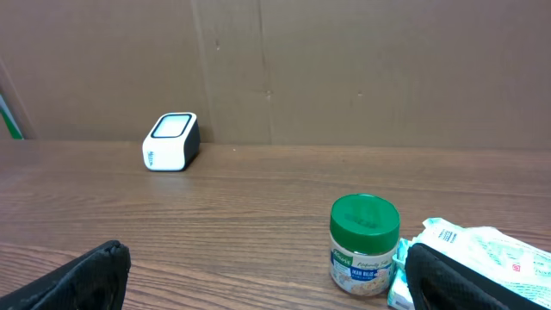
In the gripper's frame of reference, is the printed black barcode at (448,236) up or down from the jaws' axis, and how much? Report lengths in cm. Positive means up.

-11.0

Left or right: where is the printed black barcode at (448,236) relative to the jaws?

right

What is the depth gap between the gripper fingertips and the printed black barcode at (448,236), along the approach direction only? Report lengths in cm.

13.7

